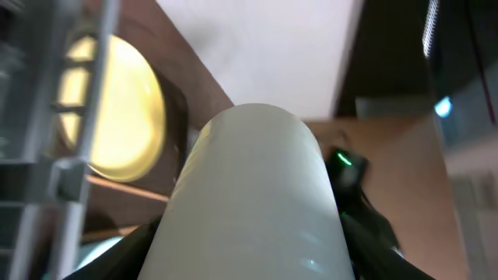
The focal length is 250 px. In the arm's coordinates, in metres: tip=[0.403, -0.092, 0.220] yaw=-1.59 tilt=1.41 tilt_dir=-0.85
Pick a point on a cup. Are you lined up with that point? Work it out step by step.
Cup: pixel (252, 194)
Going straight down, the gripper lands: left of the picture
Error right in the picture ≈ -0.022 m (measured in the arm's xy plane; from this camera angle, the point appears right of the landing spot)
Error up in the picture ≈ 0.012 m
Picture right, in the arm's axes = (cos(yaw), sin(yaw)) = (cos(-1.59), sin(-1.59)) = (-0.019, -1.000)
Picture up, in the arm's axes = (-sin(yaw), cos(yaw)) = (1.000, -0.019)
Move = error right × picture right + error up × picture up = -0.022 × (-0.019, -1.000) + 0.012 × (1.000, -0.019) = (0.012, 0.022) m
New position = tip + move = (0.403, -0.092) + (0.012, 0.022) = (0.415, -0.070) m
Length of the move = √(0.012² + 0.022²) = 0.025 m
Lined up (within 0.02 m)? 0.025 ≥ 0.02, so no
